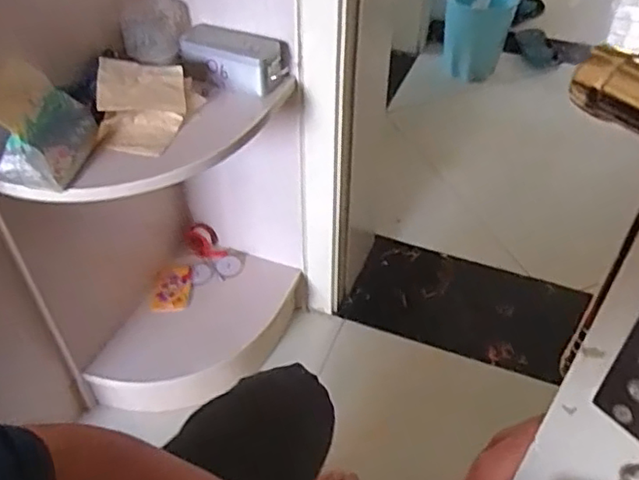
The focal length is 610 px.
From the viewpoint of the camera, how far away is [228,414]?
2.125 ft

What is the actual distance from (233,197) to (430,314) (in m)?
0.496

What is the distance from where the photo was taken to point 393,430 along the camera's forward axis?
1079 mm

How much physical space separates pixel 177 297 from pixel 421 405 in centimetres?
51.1

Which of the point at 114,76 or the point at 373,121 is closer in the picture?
the point at 114,76

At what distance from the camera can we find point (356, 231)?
144.9cm

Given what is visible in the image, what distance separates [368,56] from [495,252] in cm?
52.6

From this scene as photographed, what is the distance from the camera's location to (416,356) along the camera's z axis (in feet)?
3.910

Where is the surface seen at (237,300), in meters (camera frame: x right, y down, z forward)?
(-0.161, 0.119, 1.195)

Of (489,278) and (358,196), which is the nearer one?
(489,278)

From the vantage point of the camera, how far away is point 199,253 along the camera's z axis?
4.214 ft

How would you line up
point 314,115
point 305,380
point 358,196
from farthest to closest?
point 358,196 → point 314,115 → point 305,380

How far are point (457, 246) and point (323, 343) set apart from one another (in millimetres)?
396

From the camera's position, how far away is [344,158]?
1137 millimetres

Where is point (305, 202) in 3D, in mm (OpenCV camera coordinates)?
(-29, -74, 1204)

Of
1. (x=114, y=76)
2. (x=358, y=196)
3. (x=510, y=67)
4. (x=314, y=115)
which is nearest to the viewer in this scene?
(x=114, y=76)

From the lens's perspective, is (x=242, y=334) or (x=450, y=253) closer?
(x=242, y=334)

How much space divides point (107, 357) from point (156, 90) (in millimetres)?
528

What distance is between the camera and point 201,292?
1.222 metres

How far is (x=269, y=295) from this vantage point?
1.188 metres

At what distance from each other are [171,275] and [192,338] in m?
0.180

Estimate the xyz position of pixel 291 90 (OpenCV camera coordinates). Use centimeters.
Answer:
(-4.3, -22.7, 92.5)

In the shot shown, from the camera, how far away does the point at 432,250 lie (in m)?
1.422
